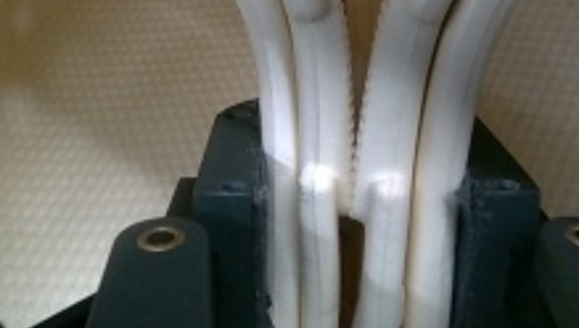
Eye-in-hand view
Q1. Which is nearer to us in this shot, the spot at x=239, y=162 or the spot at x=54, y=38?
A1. spot at x=239, y=162

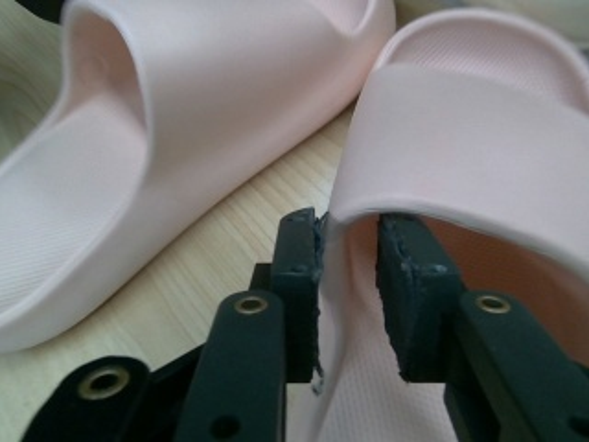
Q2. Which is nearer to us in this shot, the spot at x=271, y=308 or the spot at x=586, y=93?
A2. spot at x=271, y=308

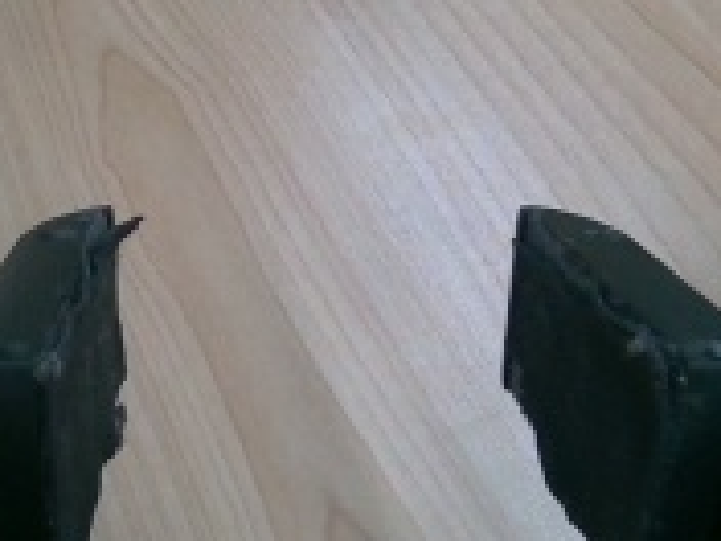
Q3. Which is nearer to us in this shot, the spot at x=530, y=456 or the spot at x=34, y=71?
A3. spot at x=530, y=456

